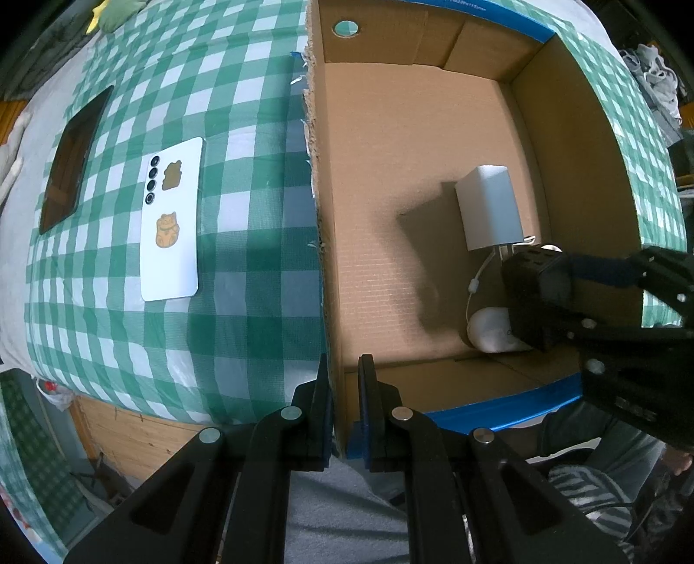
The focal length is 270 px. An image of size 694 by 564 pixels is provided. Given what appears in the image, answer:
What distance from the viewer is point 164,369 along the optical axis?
206mm

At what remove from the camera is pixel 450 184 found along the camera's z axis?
200 mm

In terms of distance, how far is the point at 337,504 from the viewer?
181 millimetres

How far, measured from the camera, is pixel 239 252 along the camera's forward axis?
204 millimetres

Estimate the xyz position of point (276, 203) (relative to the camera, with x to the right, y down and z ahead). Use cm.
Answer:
(-5.6, -7.3, 20.3)

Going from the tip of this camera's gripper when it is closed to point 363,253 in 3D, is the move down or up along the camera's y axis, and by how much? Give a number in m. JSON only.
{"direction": "up", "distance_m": 0.065}

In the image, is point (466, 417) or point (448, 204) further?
point (448, 204)

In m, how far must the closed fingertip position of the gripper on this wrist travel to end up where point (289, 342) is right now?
0.09

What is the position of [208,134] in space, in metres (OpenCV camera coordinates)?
(-0.134, -0.154, 0.202)

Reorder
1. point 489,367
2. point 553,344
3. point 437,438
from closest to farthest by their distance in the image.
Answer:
point 437,438, point 553,344, point 489,367

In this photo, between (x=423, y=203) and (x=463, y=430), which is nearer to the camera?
(x=463, y=430)

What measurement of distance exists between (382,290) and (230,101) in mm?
240

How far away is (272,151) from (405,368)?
8.34 inches

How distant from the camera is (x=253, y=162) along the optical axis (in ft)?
0.67

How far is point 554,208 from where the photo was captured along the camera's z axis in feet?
0.63

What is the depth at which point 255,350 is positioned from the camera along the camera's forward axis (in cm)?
20.4

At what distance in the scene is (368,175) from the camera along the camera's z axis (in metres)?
0.20

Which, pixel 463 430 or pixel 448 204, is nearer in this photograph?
pixel 463 430

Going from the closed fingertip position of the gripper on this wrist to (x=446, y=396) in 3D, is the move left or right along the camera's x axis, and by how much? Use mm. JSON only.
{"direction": "right", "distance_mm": 60}

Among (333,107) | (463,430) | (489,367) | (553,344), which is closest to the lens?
(463,430)

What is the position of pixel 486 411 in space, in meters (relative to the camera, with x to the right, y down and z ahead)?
(0.069, 0.058, 0.108)

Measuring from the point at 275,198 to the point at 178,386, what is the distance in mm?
195

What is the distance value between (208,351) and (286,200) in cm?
14.3

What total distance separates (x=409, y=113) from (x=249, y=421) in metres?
0.31

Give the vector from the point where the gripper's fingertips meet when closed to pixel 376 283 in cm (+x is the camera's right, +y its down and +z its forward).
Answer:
(2.4, -4.1, 7.3)

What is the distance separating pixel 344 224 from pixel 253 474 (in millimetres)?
180

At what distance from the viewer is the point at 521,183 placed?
0.20m
